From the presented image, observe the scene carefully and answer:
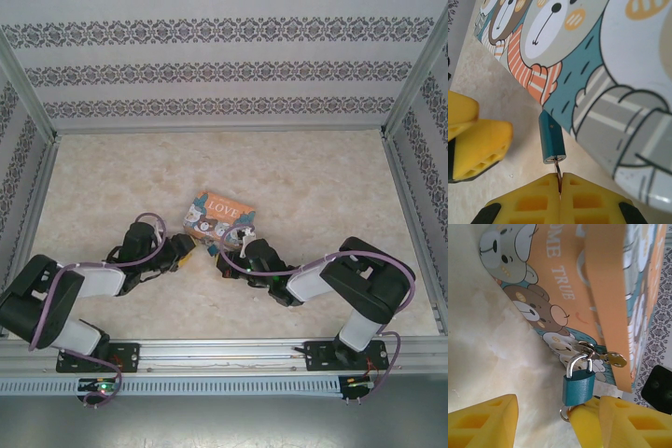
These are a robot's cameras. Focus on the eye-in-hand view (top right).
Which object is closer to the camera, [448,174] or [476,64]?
[448,174]

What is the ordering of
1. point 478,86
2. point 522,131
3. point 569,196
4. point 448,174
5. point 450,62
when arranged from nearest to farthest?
point 569,196, point 448,174, point 522,131, point 478,86, point 450,62

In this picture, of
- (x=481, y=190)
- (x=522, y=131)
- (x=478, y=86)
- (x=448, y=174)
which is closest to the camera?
(x=448, y=174)

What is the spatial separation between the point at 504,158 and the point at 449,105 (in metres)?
0.12

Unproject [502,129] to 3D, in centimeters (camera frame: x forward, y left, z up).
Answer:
(15.0, 4.7, -1.5)

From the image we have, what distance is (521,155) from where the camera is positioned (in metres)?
0.18

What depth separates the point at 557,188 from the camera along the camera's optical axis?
0.242 ft

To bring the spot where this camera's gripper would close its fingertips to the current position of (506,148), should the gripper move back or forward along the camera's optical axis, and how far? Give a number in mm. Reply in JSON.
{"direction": "forward", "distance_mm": 63}

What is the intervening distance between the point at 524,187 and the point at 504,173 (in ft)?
0.45

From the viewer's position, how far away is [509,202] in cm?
6.4

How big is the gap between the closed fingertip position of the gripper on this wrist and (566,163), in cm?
4.6

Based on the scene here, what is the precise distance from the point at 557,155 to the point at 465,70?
0.43 meters

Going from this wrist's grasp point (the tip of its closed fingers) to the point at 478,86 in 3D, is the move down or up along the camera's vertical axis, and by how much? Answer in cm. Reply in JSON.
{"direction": "up", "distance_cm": 8.2}

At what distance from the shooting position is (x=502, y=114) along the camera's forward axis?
9.27 inches

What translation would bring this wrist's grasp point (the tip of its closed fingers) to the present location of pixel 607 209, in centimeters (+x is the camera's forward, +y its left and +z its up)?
(-3.3, -1.6, 0.4)

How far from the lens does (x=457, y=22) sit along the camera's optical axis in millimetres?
580

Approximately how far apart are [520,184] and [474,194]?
0.11 m

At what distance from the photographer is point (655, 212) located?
0.294 feet

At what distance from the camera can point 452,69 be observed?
1.903 feet

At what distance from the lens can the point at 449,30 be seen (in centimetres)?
56.8

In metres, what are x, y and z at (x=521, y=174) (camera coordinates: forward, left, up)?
(0.175, 0.037, -0.060)

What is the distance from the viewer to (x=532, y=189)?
0.239 feet

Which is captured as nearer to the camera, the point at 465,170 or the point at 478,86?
the point at 465,170

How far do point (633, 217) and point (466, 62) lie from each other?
486mm

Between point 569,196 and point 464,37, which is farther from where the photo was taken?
point 464,37

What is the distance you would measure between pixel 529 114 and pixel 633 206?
5.62 inches

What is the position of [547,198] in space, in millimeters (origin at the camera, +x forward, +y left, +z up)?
(68, 5, -32)
